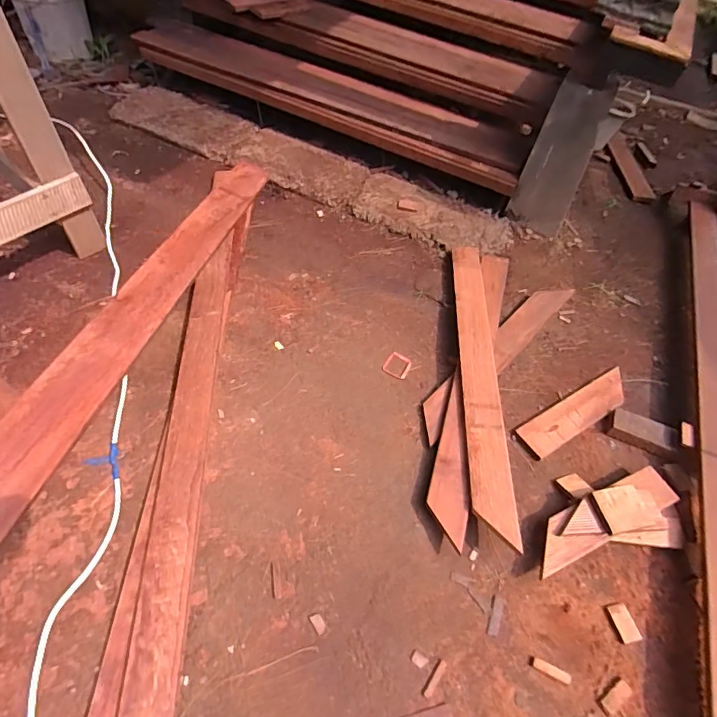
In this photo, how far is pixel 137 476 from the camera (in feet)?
3.30

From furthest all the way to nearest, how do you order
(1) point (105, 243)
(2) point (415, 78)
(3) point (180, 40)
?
1. (3) point (180, 40)
2. (2) point (415, 78)
3. (1) point (105, 243)

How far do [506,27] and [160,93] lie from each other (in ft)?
4.46

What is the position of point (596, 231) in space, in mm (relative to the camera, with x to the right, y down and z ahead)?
(839, -449, 1642)

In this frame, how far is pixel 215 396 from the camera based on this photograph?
1150mm

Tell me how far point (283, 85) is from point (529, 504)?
166.3cm

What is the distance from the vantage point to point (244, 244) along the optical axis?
1.50m

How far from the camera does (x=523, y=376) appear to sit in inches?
49.22

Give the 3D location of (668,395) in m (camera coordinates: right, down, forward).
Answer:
(0.809, 0.097, 1.217)

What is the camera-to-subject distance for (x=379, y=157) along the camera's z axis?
1692 mm

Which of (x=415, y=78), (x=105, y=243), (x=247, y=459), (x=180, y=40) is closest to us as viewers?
(x=247, y=459)

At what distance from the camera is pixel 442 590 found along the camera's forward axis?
0.91 meters

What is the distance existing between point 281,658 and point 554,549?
0.56 m

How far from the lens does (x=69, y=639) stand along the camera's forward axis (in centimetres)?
81.4

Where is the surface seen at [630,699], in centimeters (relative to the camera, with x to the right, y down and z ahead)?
(47.7, 59.9, 81.8)

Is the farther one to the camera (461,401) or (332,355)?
(332,355)

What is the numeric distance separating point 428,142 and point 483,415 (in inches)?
38.02

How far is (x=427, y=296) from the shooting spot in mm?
1404

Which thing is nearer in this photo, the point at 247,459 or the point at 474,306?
the point at 247,459

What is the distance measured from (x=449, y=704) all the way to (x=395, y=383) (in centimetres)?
67.2

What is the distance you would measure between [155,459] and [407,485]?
1.833 ft

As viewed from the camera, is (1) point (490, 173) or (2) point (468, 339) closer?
(2) point (468, 339)

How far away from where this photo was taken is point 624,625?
34.72 inches
